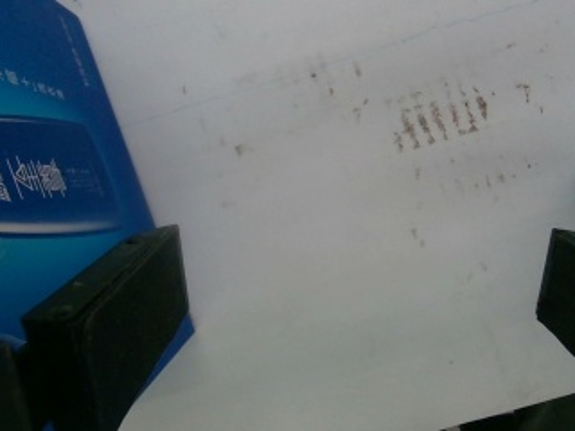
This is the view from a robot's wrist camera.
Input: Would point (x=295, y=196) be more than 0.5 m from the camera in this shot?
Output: no
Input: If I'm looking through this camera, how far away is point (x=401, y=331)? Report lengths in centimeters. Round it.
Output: 30 cm
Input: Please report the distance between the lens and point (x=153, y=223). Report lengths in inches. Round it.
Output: 12 in
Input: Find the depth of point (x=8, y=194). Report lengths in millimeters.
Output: 174 mm
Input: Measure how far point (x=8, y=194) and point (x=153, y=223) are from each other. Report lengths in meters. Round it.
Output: 0.13 m
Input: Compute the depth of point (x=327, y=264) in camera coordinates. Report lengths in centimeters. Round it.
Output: 29 cm
